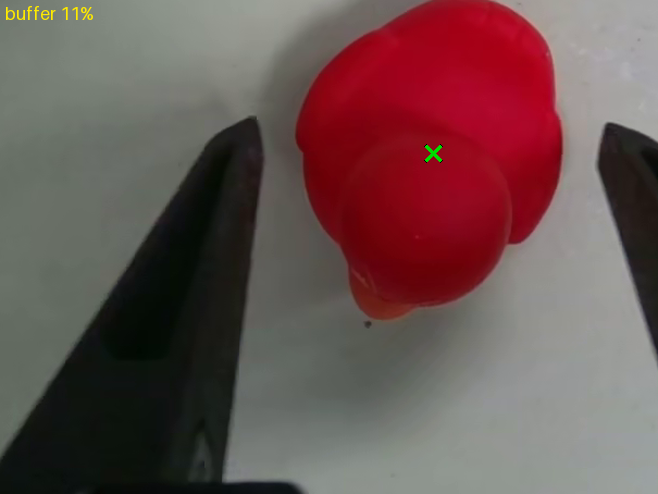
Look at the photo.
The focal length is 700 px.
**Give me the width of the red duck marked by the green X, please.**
approx. 0.045 m

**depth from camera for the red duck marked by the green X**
approx. 0.102 m

